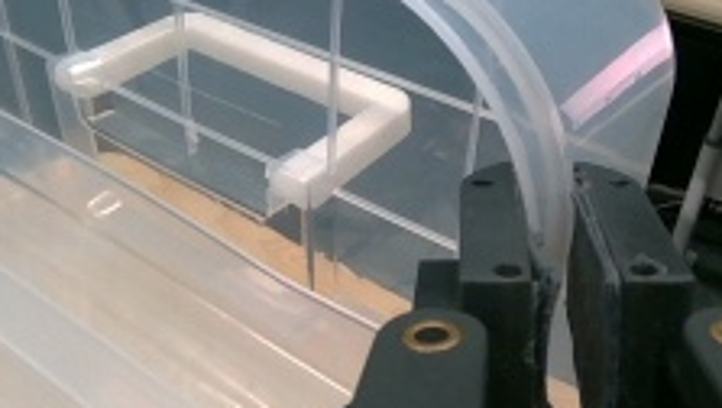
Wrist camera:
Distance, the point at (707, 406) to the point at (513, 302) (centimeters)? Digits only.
2.3
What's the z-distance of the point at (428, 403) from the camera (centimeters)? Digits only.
6.2
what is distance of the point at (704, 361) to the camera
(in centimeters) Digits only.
6.4
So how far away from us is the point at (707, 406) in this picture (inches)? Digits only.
2.5
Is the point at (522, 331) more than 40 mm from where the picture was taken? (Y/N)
Y
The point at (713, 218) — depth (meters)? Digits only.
1.910
